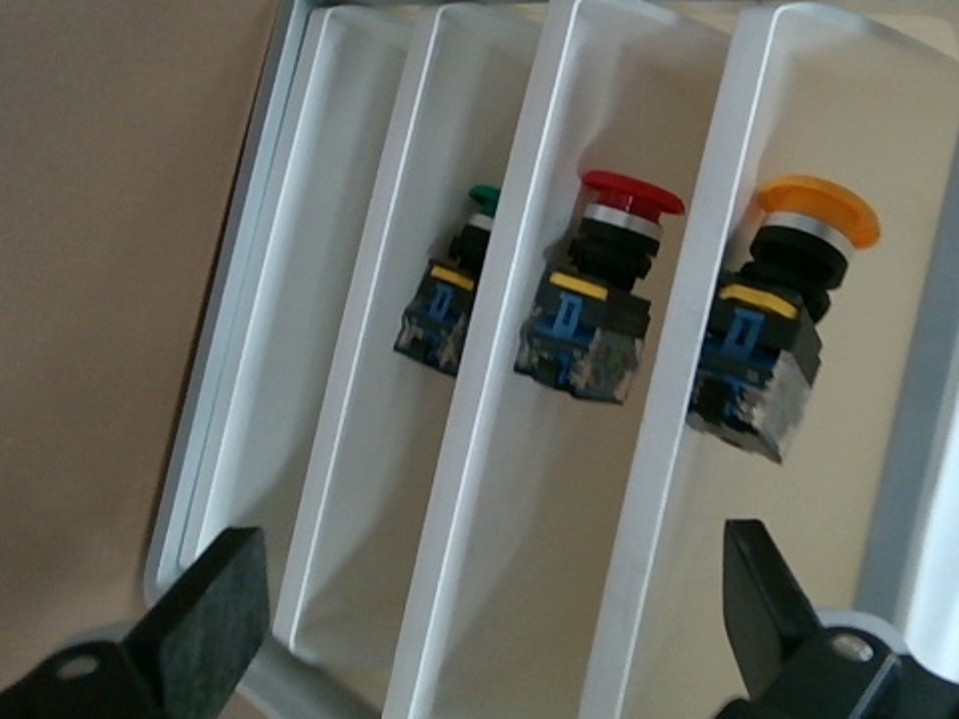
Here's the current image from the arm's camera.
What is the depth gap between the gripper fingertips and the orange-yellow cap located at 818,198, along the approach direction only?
About 6.4 centimeters

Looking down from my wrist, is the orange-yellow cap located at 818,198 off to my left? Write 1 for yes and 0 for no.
0

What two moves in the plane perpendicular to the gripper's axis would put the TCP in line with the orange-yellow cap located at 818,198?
Right by 8.8 centimeters, up by 7.1 centimeters

